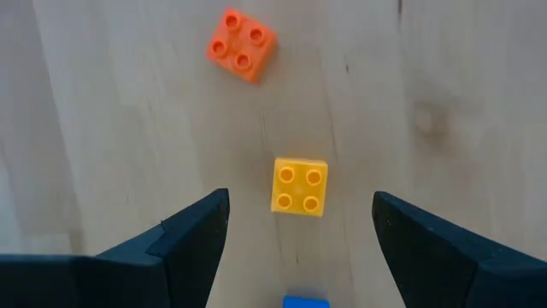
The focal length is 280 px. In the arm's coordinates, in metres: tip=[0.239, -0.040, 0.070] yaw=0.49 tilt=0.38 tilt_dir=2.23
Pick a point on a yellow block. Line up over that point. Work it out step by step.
Yellow block: at (298, 186)
Where the gripper would land: (299, 191)
Error right in the picture ≈ 0.000 m
Error up in the picture ≈ 0.004 m
Picture right, in the arm's axes = (cos(yaw), sin(yaw)) = (cos(0.49), sin(0.49)) = (0.882, 0.471)
Picture up, in the arm's axes = (-sin(yaw), cos(yaw)) = (-0.471, 0.882)
Move = error right * picture right + error up * picture up = 0.000 * (0.882, 0.471) + 0.004 * (-0.471, 0.882) = (-0.002, 0.004) m
New position = tip + move = (0.239, -0.040) + (-0.002, 0.004) = (0.237, -0.036) m
Length of the move = sqrt((-0.002)^2 + 0.004^2) = 0.004 m
Already lined up (within 0.02 m)? 0.004 < 0.02, so yes
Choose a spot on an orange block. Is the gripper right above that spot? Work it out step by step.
Orange block: at (241, 43)
Where the gripper would land: (299, 191)
Error right in the picture ≈ -0.033 m
Error up in the picture ≈ 0.087 m
Picture right, in the arm's axes = (cos(yaw), sin(yaw)) = (cos(0.49), sin(0.49)) = (0.882, 0.471)
Picture up, in the arm's axes = (-sin(yaw), cos(yaw)) = (-0.471, 0.882)
Move = error right * picture right + error up * picture up = -0.033 * (0.882, 0.471) + 0.087 * (-0.471, 0.882) = (-0.070, 0.061) m
New position = tip + move = (0.239, -0.040) + (-0.070, 0.061) = (0.169, 0.021) m
Length of the move = sqrt((-0.070)^2 + 0.061^2) = 0.093 m
Lined up (within 0.02 m)? 0.093 >= 0.02, so no
